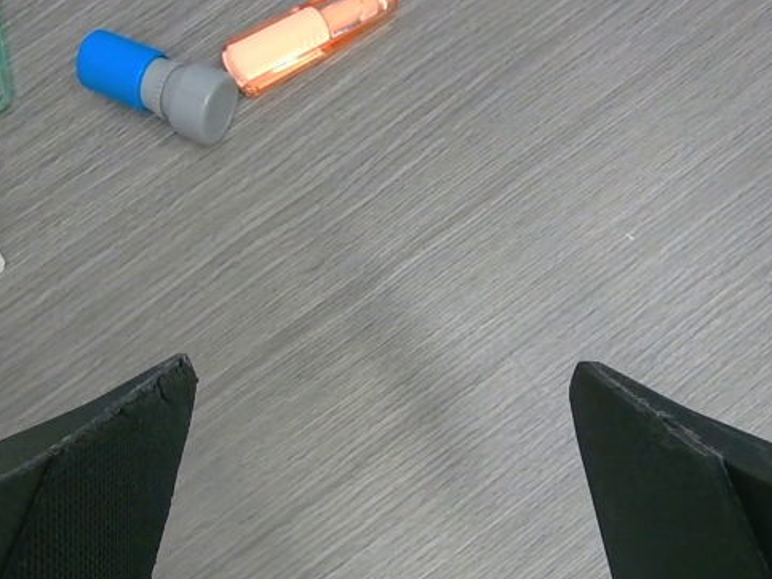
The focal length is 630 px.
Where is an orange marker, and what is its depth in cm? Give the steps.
Position in the image: (264, 56)
Endpoints: (299, 6), (324, 58)
Size in the image = sqrt((324 - 299)^2 + (58 - 6)^2) = 58 px
Actual size: about 2.6 cm
Distance = focal length * actual size / size in the image = 630 * 2.6 / 58 = 28.2 cm
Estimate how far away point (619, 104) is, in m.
0.298
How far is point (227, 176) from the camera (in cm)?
29.1
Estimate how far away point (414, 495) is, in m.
0.284
